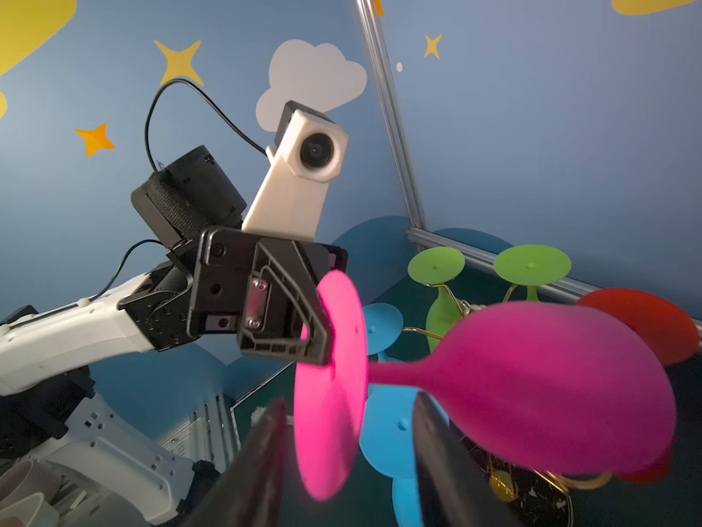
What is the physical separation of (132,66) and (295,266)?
0.633m

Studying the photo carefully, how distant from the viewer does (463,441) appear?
1.645 feet

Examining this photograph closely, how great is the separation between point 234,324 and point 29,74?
25.10 inches

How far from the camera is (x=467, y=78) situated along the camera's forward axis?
57.9 cm

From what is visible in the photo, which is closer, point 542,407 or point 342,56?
point 542,407

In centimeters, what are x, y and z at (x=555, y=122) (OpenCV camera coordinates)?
(34.6, -22.6, 49.7)

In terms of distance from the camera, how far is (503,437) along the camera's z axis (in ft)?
0.459

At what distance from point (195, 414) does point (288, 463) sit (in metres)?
0.343

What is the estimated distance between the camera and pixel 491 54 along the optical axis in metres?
0.520

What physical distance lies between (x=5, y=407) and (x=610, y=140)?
32.61 inches

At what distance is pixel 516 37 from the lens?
0.475 meters

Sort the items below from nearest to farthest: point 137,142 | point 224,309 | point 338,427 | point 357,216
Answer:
point 338,427 → point 224,309 → point 137,142 → point 357,216

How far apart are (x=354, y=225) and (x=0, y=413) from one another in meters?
0.713

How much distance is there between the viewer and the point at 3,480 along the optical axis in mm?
684

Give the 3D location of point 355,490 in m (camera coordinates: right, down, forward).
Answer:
(0.006, 0.354, 0.524)

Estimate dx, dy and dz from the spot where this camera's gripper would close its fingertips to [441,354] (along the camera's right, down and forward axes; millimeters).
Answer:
(48, -3, 52)

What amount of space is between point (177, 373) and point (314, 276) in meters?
0.746

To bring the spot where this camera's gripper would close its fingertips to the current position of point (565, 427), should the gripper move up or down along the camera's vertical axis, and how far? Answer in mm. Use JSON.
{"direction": "down", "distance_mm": 22}

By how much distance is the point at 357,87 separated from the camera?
0.751 metres

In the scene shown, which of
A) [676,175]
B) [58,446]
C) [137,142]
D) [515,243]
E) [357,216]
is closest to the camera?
[58,446]

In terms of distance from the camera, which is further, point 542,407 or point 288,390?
point 288,390

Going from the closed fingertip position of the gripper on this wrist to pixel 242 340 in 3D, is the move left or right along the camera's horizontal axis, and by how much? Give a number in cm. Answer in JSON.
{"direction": "left", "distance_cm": 6.3}

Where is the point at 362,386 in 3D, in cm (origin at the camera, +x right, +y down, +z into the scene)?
(0.4, 3.9, 10.5)

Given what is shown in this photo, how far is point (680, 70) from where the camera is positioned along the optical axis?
1.174 ft

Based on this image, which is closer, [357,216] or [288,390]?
[288,390]

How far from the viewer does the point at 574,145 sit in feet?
1.619

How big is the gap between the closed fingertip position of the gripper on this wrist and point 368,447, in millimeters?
178
